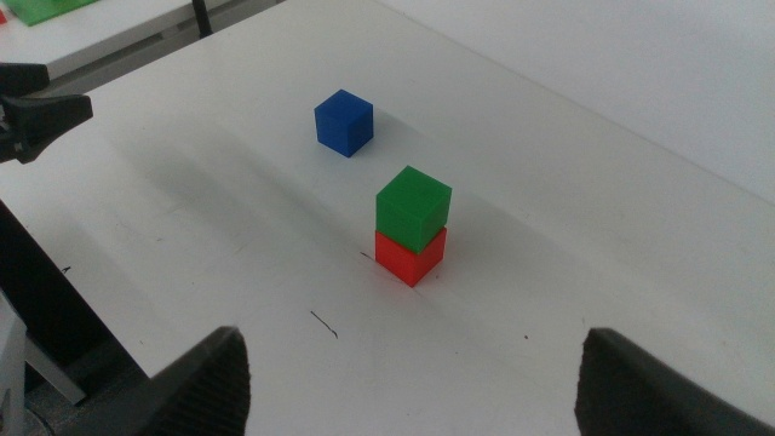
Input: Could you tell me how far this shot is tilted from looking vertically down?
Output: Approx. 41 degrees
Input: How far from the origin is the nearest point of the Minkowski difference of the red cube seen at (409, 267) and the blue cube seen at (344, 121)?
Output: Approx. 149 mm
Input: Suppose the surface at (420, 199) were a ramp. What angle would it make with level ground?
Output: Approx. 2 degrees
